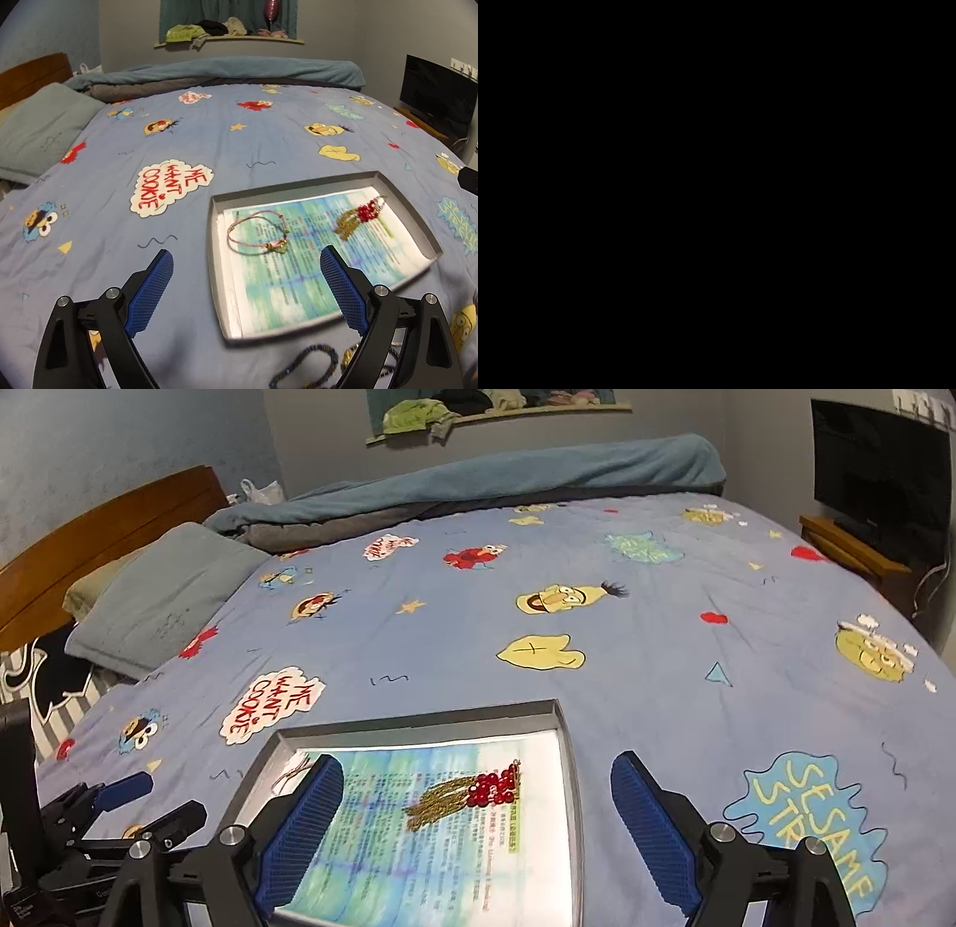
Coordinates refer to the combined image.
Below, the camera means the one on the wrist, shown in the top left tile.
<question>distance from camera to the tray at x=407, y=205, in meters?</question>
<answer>approximately 0.231 m</answer>
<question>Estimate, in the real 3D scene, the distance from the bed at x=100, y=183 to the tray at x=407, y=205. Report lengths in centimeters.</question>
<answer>approximately 56.8 cm</answer>
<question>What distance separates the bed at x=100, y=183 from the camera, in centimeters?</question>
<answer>approximately 35.0 cm</answer>
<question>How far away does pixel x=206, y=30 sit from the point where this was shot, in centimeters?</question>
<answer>approximately 157.1 cm</answer>
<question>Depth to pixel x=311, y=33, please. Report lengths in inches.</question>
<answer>approximately 63.0 in</answer>
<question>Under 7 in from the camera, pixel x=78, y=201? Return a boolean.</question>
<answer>false</answer>
